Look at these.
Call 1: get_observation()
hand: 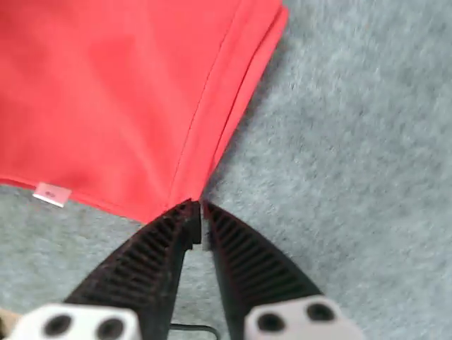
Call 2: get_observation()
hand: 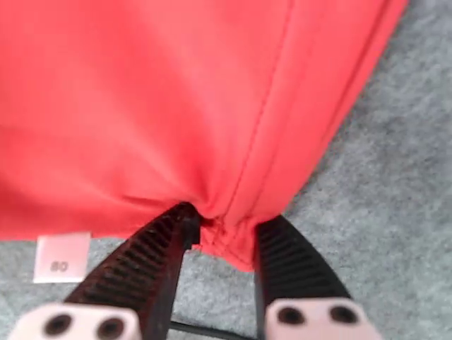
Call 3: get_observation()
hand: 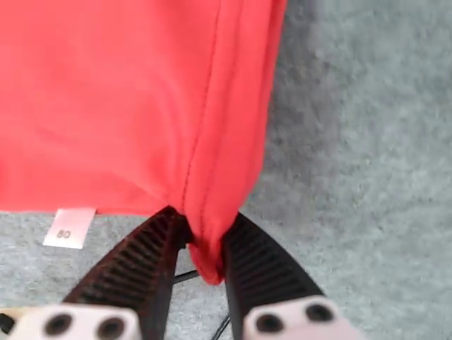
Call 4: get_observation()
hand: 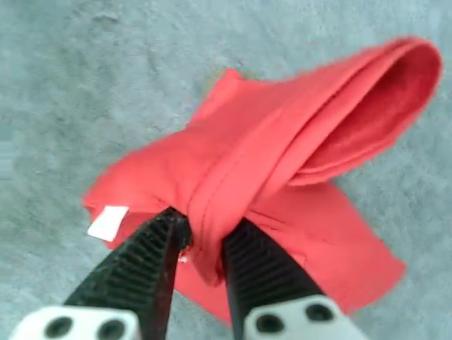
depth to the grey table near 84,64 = 21 centimeters
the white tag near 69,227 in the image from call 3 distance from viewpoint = 17 centimeters
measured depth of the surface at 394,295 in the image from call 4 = 26 centimeters
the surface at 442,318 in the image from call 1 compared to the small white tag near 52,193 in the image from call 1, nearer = the small white tag near 52,193 in the image from call 1
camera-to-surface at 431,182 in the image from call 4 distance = 23 centimeters
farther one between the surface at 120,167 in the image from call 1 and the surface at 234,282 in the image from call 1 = the surface at 120,167 in the image from call 1
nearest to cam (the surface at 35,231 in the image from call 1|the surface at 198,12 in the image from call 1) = the surface at 198,12 in the image from call 1
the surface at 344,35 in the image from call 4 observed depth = 21 centimeters
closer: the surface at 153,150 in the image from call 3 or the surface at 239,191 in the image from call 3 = the surface at 239,191 in the image from call 3
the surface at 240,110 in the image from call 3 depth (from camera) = 13 centimeters
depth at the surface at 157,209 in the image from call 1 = 21 centimeters
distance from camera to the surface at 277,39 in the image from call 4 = 21 centimeters
